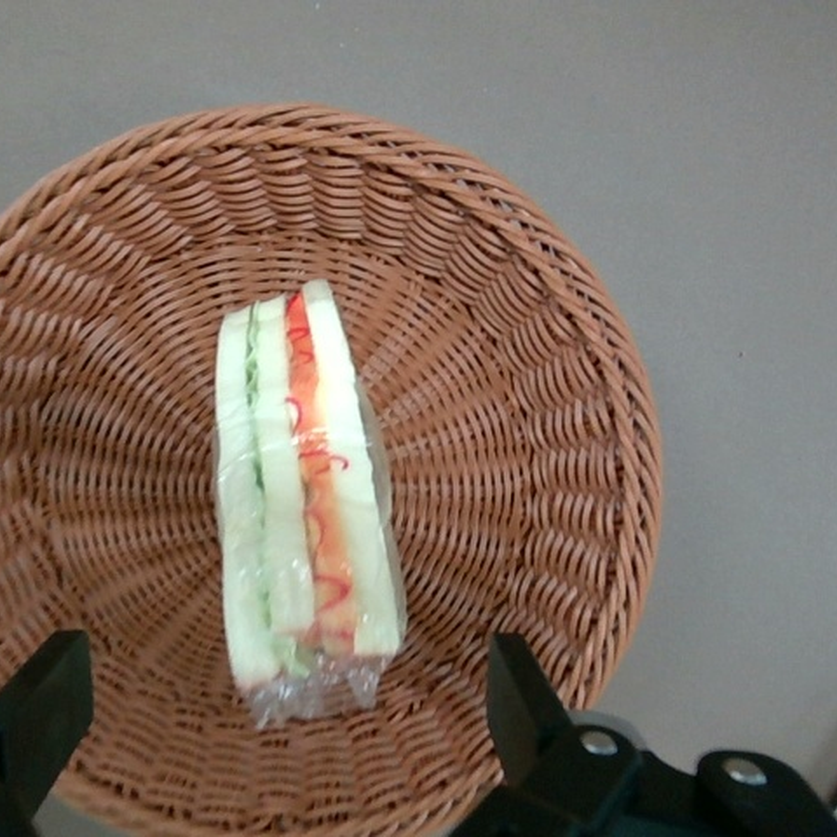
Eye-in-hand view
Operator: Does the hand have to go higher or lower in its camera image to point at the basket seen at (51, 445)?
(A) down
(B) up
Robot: B
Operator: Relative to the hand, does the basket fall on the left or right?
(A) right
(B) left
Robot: B
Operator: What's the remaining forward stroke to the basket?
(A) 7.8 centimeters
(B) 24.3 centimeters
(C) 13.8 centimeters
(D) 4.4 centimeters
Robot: C
